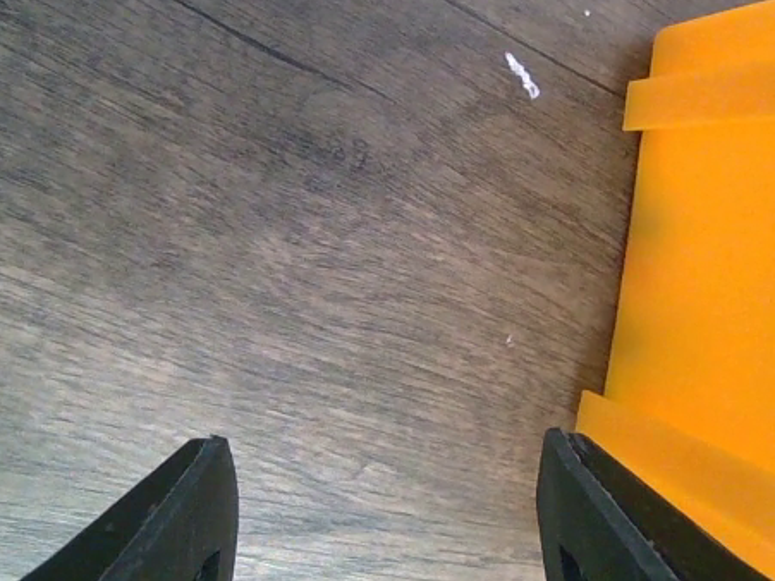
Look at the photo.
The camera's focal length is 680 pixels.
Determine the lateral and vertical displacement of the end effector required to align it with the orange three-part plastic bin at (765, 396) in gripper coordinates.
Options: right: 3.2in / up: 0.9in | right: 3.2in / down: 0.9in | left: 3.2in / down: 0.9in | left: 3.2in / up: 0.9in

right: 3.2in / down: 0.9in

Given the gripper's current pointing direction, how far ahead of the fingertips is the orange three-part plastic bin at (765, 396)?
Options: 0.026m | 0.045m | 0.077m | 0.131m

0.045m

